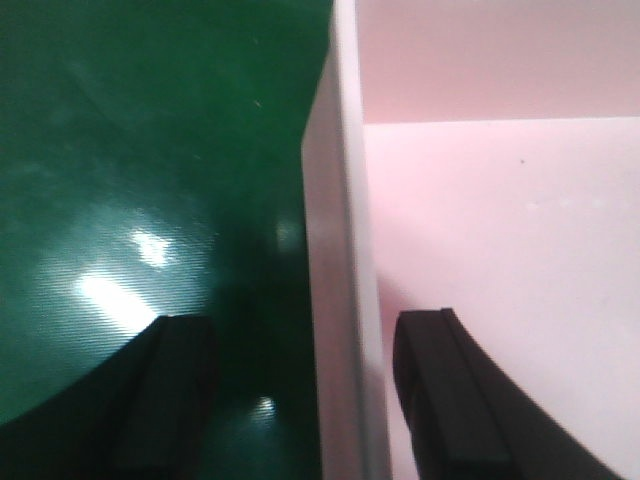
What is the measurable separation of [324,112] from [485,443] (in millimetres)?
99

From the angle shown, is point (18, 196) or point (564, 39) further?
point (18, 196)

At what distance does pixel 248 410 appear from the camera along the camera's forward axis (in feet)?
0.660

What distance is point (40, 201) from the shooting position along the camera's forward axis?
20.1 centimetres

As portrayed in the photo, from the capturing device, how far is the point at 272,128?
218 millimetres

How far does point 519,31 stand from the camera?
0.489ft

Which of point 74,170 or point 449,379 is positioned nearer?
point 449,379

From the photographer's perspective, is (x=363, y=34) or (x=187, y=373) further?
(x=363, y=34)

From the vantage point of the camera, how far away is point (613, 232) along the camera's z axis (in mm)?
218

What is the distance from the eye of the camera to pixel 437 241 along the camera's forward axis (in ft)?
0.684

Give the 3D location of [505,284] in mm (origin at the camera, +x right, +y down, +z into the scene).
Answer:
(83, 28, 210)

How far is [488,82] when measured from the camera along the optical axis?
7.14 inches

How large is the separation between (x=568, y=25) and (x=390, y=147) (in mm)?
79

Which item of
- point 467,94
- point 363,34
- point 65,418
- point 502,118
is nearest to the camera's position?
point 65,418

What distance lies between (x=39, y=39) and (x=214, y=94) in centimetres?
7.7

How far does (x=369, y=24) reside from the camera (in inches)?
5.51

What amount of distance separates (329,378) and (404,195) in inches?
3.33

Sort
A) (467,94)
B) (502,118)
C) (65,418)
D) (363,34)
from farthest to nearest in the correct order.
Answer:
1. (502,118)
2. (467,94)
3. (363,34)
4. (65,418)

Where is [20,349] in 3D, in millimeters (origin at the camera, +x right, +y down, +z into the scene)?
(-112, 51, 193)

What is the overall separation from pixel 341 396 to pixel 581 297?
0.133 meters

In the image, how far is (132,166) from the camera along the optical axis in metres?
0.209

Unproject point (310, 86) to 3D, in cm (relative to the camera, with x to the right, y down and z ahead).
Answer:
(0.0, -6.0, 22.4)

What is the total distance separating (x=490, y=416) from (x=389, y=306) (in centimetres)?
12.4
